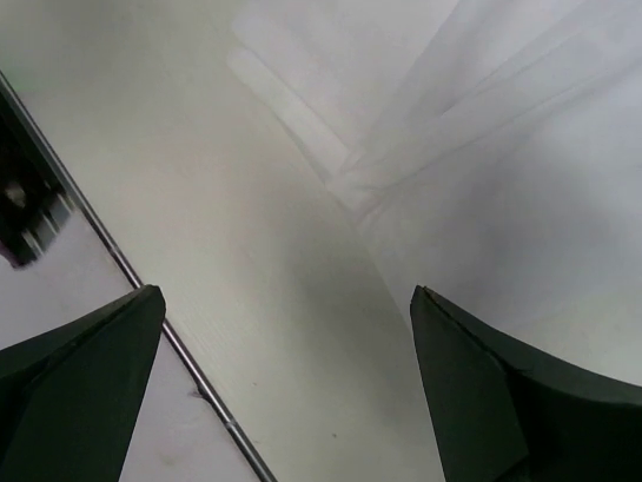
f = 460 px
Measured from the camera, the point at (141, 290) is 13.4 centimetres away.
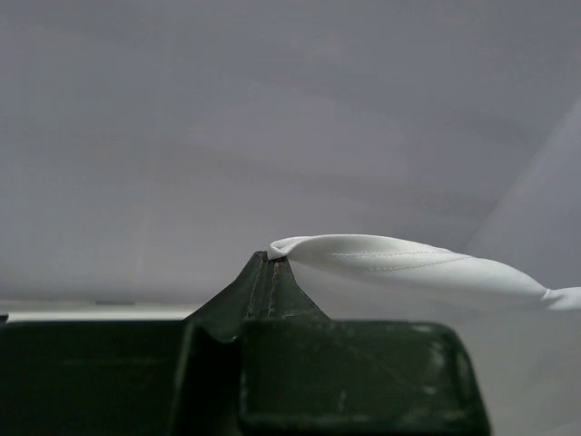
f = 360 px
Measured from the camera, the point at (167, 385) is 3.5 centimetres away.
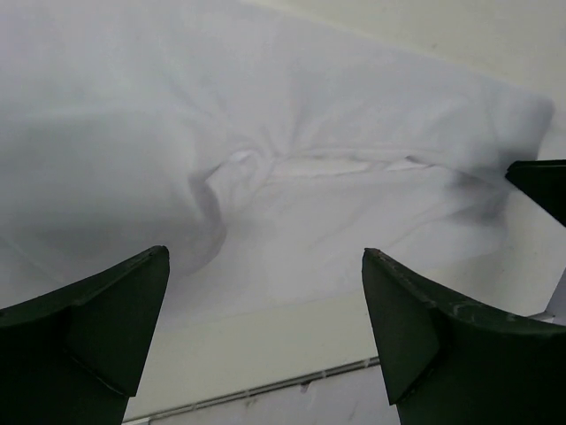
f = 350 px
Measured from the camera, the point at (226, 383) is 31.9 centimetres away.
